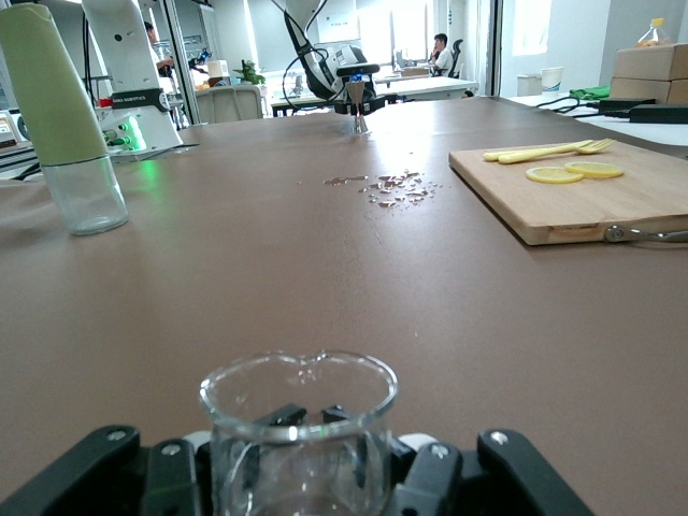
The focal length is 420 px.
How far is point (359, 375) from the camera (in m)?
0.215
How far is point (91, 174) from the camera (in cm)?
47.8
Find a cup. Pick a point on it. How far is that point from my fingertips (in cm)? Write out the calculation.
Where the fingertips would meet: pixel (319, 411), depth ≈ 16.4 cm
Cup: pixel (299, 441), depth ≈ 10.7 cm
Ahead = object depth − fingertip depth = 10.7 − 16.4 = -5.7 cm
Right of the fingertips ≈ -0.1 cm
Down from the fingertips ≈ -1.3 cm
Total distance = √(ahead² + right² + down²) = √((-5.7)² + (-0.1)² + (-1.3)²) = 5.8 cm
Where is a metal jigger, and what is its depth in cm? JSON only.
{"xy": [355, 86], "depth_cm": 94.8}
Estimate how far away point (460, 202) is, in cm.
46.6
